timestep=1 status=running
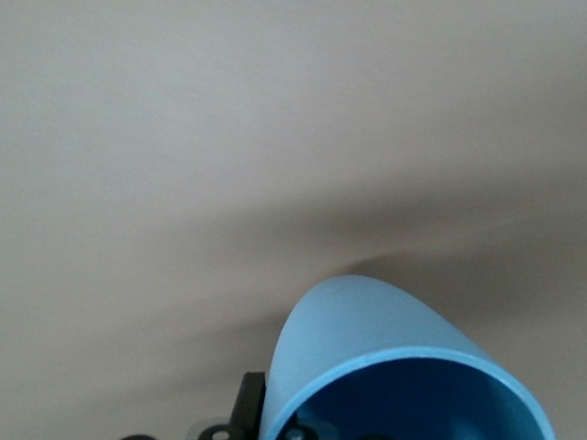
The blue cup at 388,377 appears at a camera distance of 22.0 cm.
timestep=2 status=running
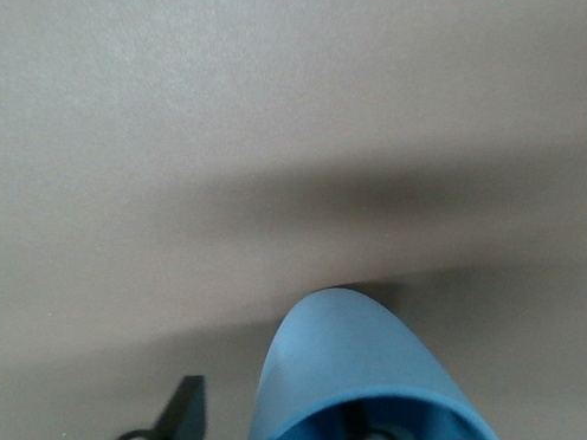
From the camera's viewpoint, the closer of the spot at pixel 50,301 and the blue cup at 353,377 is the blue cup at 353,377.
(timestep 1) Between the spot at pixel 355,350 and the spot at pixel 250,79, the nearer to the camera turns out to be the spot at pixel 355,350.
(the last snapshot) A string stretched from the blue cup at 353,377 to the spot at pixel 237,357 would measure 10.7 cm.
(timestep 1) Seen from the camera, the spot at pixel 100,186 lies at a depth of 26.2 cm.
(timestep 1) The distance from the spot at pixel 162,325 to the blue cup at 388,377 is 13.9 cm.
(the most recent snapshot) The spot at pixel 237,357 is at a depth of 23.2 cm.
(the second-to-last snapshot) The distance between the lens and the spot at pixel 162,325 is 27.9 cm.
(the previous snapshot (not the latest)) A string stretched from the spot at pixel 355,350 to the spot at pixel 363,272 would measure 15.5 cm.
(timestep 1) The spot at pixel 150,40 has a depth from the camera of 24.9 cm.
